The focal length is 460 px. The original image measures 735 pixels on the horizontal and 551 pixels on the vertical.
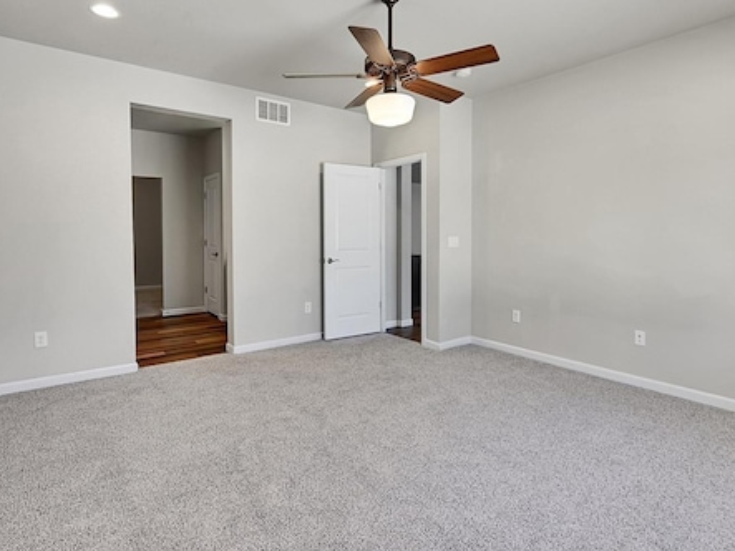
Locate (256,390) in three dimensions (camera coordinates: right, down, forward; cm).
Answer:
(-86, 88, 359)

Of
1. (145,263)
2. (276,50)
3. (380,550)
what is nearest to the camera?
(380,550)

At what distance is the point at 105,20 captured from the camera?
9.86ft

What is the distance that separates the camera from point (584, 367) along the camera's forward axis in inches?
158

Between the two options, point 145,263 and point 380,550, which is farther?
point 145,263

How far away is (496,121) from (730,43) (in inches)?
76.7

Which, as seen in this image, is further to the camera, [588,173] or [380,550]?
[588,173]

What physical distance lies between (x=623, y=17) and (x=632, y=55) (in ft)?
2.18

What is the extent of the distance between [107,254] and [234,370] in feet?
4.81

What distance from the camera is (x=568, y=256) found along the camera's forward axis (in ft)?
13.4

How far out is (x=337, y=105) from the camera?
16.5ft

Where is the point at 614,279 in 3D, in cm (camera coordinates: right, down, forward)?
(203, 2, 377)

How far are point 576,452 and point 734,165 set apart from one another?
220 cm

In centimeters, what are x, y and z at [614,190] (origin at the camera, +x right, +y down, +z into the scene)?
(202, -71, 371)

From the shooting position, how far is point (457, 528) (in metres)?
1.95

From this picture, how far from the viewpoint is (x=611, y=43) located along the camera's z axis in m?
3.37

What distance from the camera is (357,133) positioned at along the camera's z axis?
17.6 feet

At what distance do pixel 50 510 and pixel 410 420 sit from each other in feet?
6.36

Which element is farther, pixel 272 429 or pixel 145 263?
pixel 145 263

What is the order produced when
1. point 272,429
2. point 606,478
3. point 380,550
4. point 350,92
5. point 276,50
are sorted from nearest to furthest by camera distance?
1. point 380,550
2. point 606,478
3. point 272,429
4. point 276,50
5. point 350,92

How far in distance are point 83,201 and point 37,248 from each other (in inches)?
19.3

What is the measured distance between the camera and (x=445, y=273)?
4.79m

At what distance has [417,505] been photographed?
2112 millimetres
